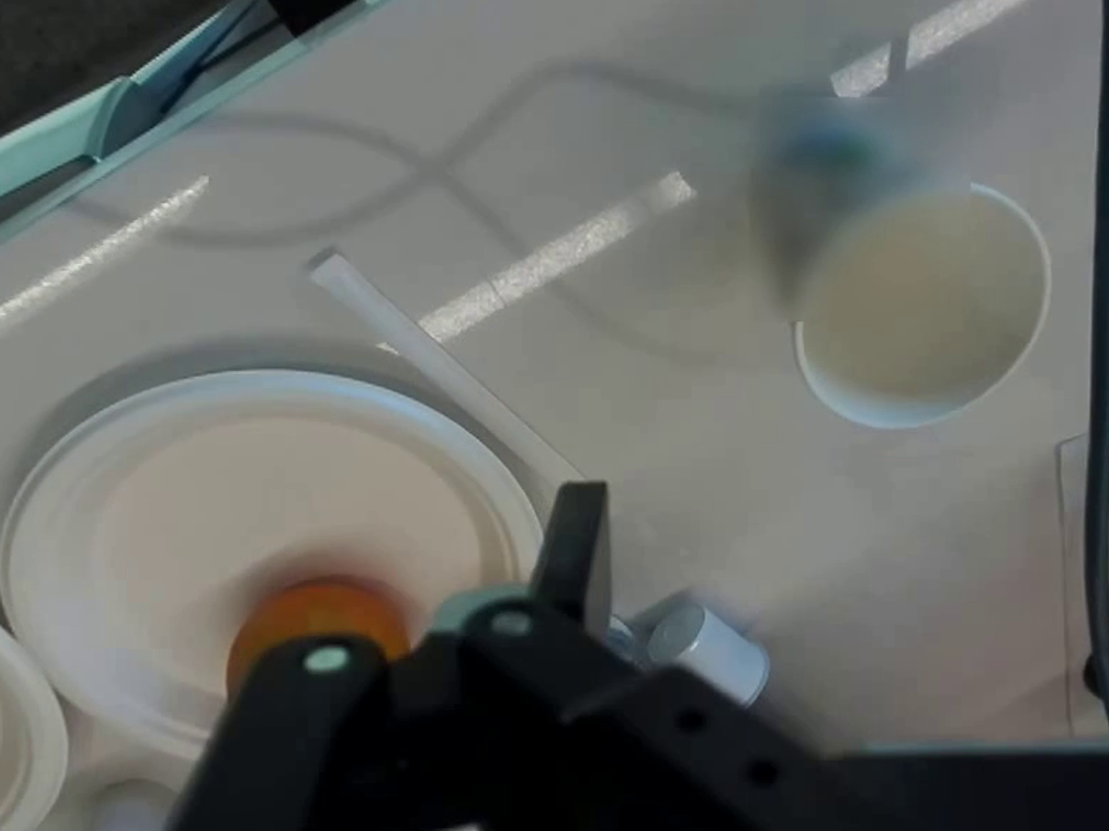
Could you tell me whether the cup at x=907, y=256 would fit into a gap 55 mm wide? -> no
How far off is the cup at x=907, y=256 from whoever took this picture, in millimetres? Roughly is fine. -> 334 mm
